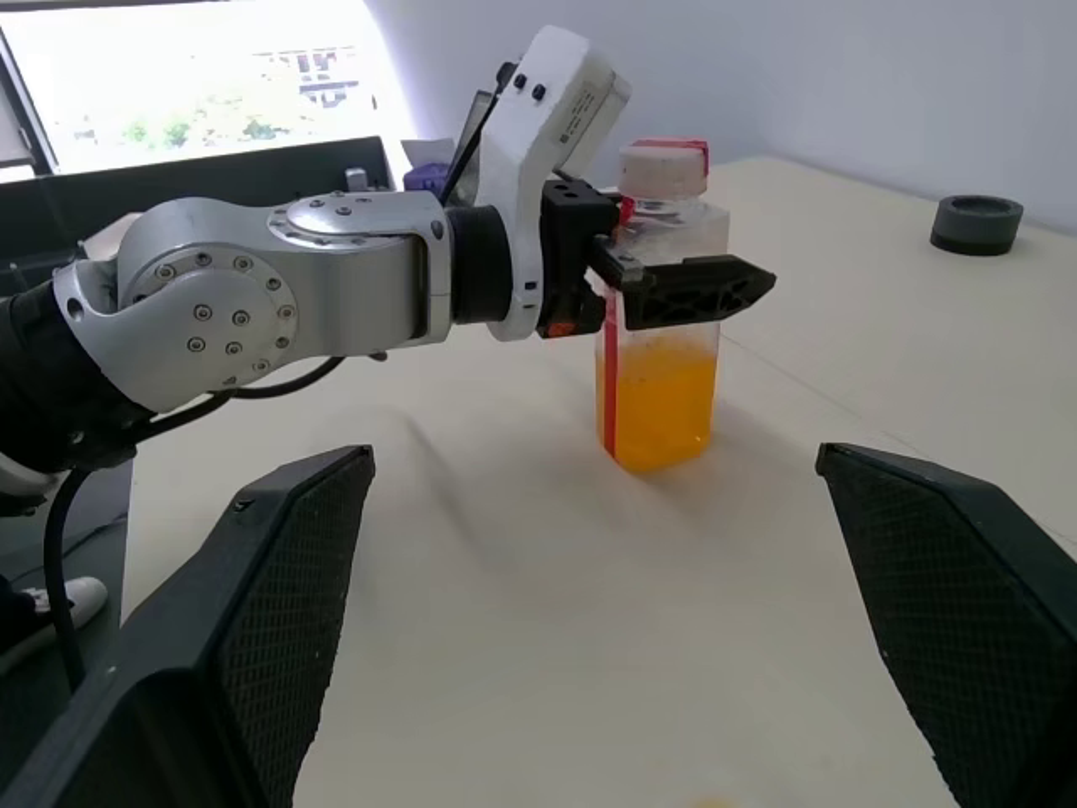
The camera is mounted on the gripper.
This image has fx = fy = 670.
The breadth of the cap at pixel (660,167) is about 3.7cm.
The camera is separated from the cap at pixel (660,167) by 28.0cm.
